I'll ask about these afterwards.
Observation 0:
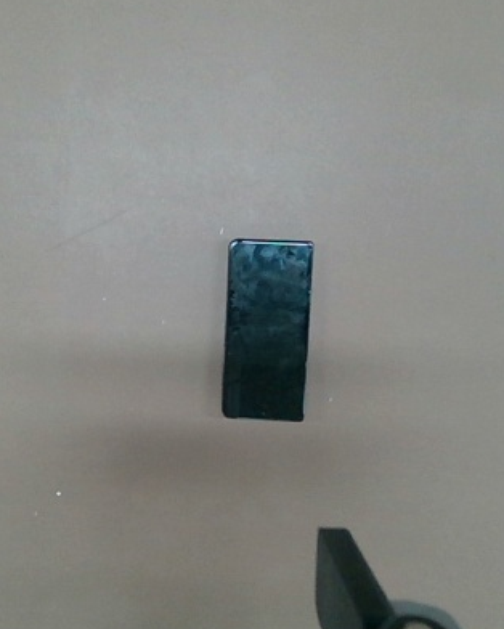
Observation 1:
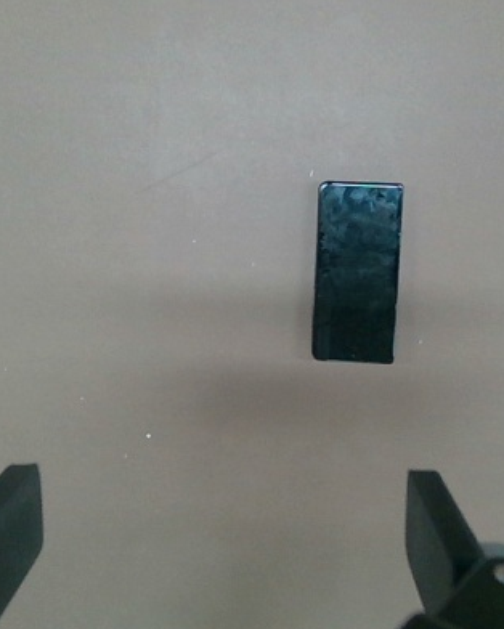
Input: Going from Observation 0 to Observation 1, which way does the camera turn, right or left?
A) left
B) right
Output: A) left
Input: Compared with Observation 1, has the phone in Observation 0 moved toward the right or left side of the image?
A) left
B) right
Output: A) left
